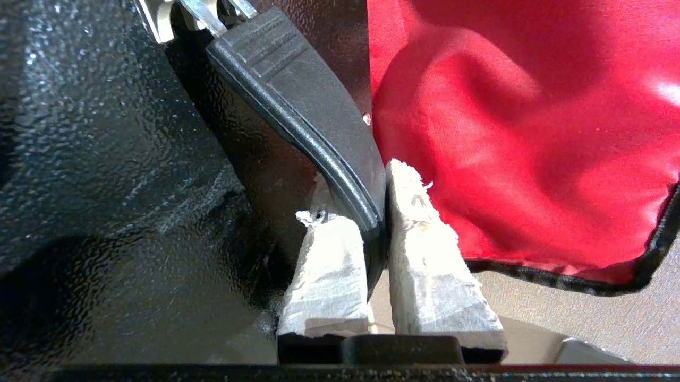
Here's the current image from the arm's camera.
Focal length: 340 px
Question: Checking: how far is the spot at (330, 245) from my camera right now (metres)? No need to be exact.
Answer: 0.09 metres.

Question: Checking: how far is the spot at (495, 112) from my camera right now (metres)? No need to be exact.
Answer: 0.20 metres.

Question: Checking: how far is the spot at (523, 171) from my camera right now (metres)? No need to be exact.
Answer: 0.22 metres.

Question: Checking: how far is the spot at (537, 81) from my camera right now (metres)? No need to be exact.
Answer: 0.18 metres.

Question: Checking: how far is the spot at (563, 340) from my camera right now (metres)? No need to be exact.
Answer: 0.36 metres.

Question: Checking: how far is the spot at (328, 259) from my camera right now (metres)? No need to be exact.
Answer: 0.08 metres.

